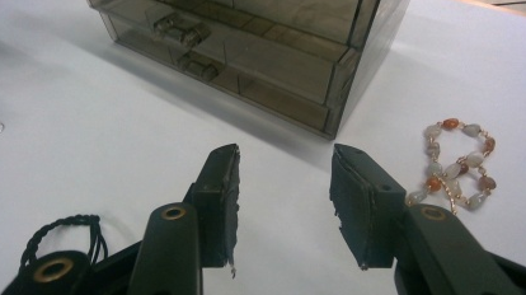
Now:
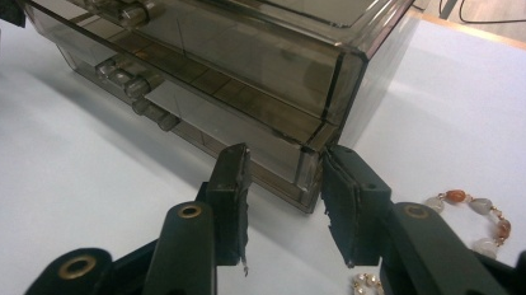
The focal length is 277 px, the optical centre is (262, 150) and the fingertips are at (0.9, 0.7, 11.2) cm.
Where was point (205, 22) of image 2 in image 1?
out of view
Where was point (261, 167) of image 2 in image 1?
[294, 95]
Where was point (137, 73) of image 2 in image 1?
[190, 27]
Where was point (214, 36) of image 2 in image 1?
out of view
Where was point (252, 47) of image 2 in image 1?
out of view
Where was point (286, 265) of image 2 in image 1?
[314, 183]
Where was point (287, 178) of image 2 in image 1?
[318, 98]
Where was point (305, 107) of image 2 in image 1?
[334, 35]
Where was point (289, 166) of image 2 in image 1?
[321, 84]
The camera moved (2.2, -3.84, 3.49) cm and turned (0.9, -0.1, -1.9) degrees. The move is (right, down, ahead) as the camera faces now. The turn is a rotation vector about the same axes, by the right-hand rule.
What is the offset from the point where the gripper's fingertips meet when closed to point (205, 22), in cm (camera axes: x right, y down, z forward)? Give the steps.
In image 1: out of view, so can't triangulate
Depth: about 10.8 cm
Right of the camera = (x - centre x) * depth / focal length = (205 - 262) * 10.8 / 277 = -2.2 cm
Down from the camera = (y - centre y) * depth / focal length = (22 - 150) * 10.8 / 277 = -5.0 cm
Offset = (right, down, depth) - fingertips = (-2.2, -5.0, 10.8) - (0.9, 0.7, 11.2) = (-3.1, -5.7, -0.4) cm
Between the fingers? no
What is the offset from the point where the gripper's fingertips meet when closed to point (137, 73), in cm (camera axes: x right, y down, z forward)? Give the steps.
In image 1: (190, 27)
Lens distortion: small
With the camera's turn undone = (190, 27) rotated by (-0.9, 0.1, 1.9) degrees = (195, 30)
Parallax in x = 195 - 137 = 58 px
Pixels from centre = 195 - 262 = -67 px
Depth = (focal length * move right - pixels from centre * move ahead) / parallax = (277 * 2.2 - (-67) * 3.49) / 58 = (609.4 - (-233.83)) / 58 = 843.23 / 58 = 14.5 cm
Right of the camera = (x - centre x) * depth / focal length = (137 - 262) * 14.5 / 277 = -6.5 cm
Down from the camera = (y - centre y) * depth / focal length = (73 - 150) * 14.5 / 277 = -4.0 cm
Offset = (right, down, depth) - fingertips = (-6.5, -4.0, 14.5) - (0.9, 0.7, 11.2) = (-7.4, -4.7, 3.3) cm
Between the fingers? no
